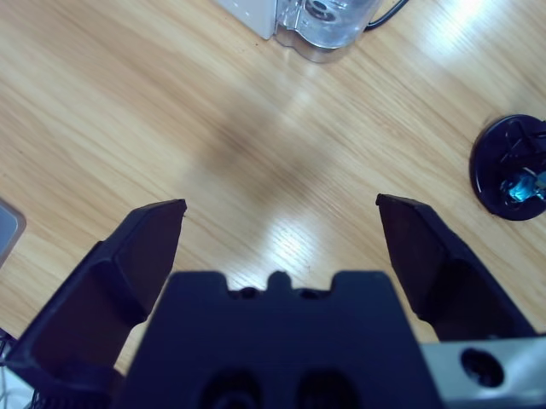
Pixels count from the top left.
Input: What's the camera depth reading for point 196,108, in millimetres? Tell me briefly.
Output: Looks like 239mm.
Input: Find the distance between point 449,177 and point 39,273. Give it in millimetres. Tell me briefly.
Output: About 418mm apart.
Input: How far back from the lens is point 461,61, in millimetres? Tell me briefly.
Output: Roughly 255mm.
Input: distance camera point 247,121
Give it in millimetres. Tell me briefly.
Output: The depth is 244mm.
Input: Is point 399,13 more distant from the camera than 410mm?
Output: no
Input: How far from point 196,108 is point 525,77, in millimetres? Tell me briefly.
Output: Around 346mm, point to point.
